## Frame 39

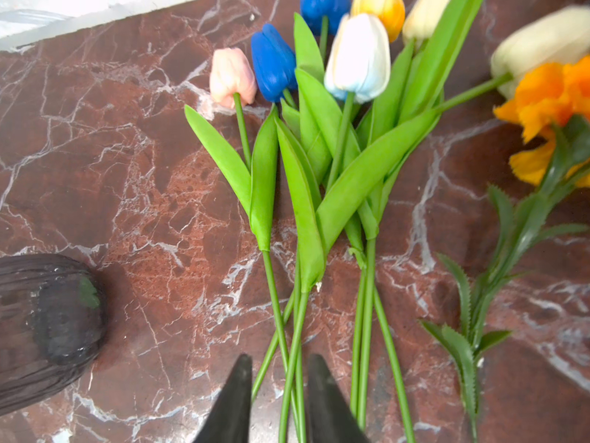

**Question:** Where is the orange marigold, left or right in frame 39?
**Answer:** Right.

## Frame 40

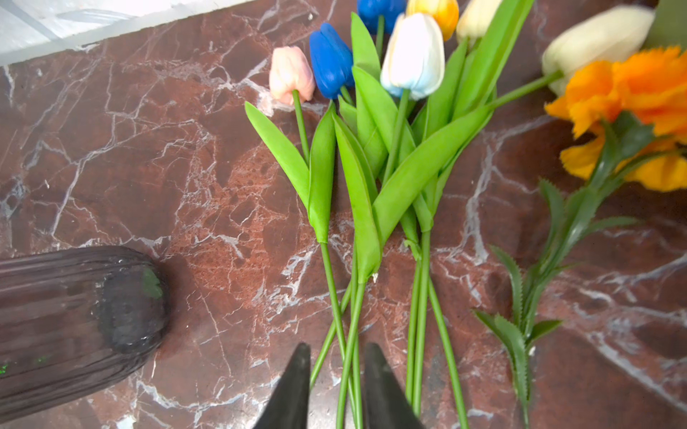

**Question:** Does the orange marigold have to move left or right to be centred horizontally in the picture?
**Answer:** Left.

